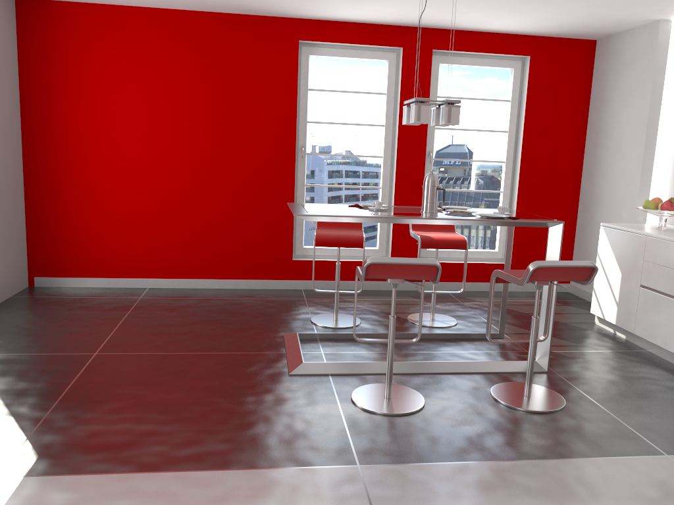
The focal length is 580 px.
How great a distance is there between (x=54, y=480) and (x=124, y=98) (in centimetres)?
389

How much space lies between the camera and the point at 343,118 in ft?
19.0

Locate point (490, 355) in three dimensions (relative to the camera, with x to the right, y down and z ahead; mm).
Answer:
(1087, 729, 4130)

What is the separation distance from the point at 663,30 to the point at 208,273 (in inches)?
182

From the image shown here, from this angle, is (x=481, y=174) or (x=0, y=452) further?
(x=481, y=174)

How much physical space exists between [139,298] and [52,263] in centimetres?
100

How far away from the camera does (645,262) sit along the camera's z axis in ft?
14.3

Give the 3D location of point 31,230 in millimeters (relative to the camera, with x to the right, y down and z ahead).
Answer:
(-2862, -206, 5464)

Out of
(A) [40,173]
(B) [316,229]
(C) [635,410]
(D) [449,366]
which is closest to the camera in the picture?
(C) [635,410]

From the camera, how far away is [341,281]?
5926 mm

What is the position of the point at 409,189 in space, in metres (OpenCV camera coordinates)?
(0.73, -0.64, 5.87)

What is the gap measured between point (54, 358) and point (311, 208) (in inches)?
74.9

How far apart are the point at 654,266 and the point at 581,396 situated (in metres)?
1.39

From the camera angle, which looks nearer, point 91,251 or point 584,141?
point 91,251

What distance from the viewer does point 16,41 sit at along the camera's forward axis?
518cm

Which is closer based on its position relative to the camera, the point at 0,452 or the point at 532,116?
the point at 0,452

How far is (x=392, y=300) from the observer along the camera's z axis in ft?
10.5

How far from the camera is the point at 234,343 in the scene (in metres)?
4.15

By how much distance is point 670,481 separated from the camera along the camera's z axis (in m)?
2.56

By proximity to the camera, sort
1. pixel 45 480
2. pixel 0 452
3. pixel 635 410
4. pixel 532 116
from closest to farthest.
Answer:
pixel 45 480, pixel 0 452, pixel 635 410, pixel 532 116

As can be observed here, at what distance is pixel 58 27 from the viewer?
5.20m

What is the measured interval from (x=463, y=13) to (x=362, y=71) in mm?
1129

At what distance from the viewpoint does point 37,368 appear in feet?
11.6
